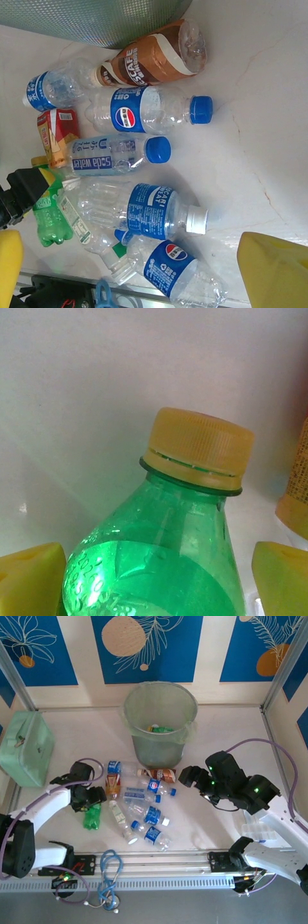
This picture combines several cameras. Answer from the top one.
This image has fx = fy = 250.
Getting the fingertips onto the brown bottle at (154,61) requires moving 2.5 cm right, 4.1 cm up and 21.1 cm forward.
